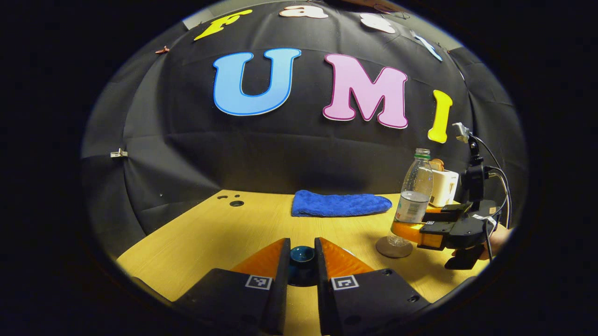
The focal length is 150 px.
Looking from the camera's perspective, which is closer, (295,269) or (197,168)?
(295,269)

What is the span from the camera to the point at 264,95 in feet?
1.331

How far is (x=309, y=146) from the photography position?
0.487 metres

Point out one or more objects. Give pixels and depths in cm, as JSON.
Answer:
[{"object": "lid", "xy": [302, 255], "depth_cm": 11.2}]

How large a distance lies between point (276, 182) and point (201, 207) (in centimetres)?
31.1

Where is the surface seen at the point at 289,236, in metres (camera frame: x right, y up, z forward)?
(-0.023, -0.181, 0.318)

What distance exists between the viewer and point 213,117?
43.4 centimetres

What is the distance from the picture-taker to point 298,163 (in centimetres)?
51.9

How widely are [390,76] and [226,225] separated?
784 millimetres

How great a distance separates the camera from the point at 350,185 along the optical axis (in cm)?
54.7

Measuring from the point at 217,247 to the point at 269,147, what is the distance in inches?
15.06

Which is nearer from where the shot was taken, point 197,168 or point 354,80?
point 354,80

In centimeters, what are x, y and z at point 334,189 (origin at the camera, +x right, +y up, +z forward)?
(13.7, -8.8, 56.0)

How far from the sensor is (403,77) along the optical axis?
14.04 inches

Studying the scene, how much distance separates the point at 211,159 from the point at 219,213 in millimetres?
252

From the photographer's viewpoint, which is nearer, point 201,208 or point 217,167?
point 201,208

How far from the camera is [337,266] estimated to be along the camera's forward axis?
0.083 metres

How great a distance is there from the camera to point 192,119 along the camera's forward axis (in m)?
0.428
